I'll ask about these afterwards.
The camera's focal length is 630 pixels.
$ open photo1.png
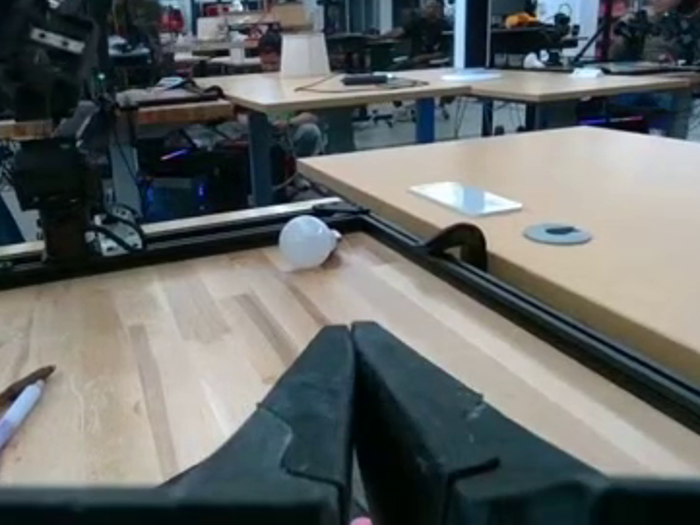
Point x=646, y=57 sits 325.5 cm from the camera.
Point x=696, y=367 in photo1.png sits 49.5 cm from the camera.
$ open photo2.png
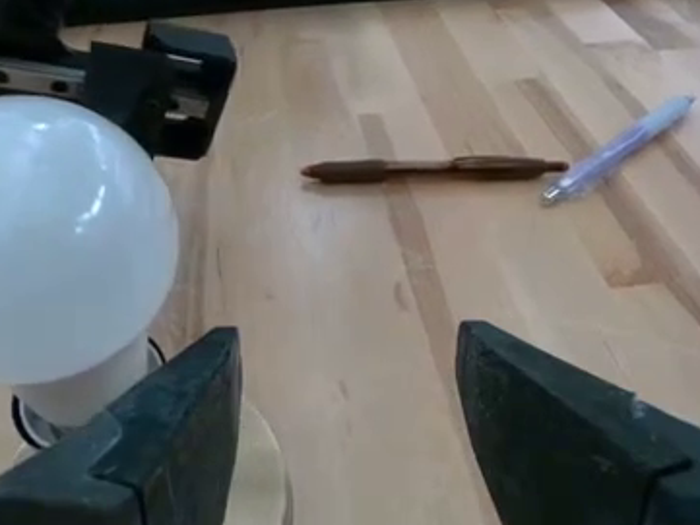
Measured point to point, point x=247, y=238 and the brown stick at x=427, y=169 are 10.6 cm apart.
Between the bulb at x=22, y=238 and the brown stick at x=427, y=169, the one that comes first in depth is the bulb.
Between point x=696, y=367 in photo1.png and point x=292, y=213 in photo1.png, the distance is 51.0 cm.
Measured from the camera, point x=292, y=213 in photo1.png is 84.6 cm away.
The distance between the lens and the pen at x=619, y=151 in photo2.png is 35.3 cm.
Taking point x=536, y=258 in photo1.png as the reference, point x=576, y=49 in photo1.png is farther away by 283.9 cm.
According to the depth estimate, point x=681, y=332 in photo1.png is 52.5 cm from the camera.
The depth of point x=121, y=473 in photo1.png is 37.3 cm.
